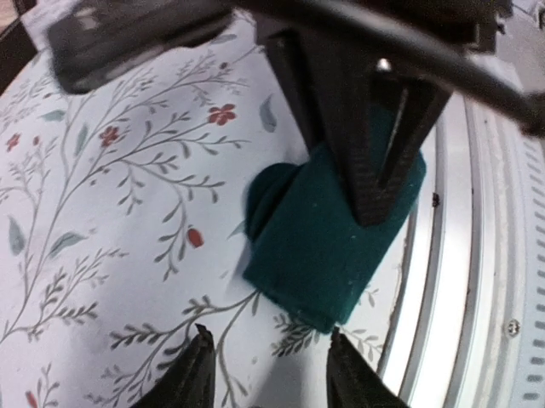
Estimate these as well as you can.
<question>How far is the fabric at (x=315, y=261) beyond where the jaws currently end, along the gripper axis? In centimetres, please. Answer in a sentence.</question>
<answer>The along-axis distance from the fingertips to the fabric at (x=315, y=261) works out to 1.5 cm.</answer>
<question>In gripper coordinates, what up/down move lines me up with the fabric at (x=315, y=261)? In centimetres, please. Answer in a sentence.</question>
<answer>In gripper coordinates, the vertical correction needed to align with the fabric at (x=315, y=261) is 2.7 cm up.</answer>
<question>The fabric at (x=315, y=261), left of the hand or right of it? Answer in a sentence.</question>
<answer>To center on the fabric at (x=315, y=261), the arm must translate right.</answer>
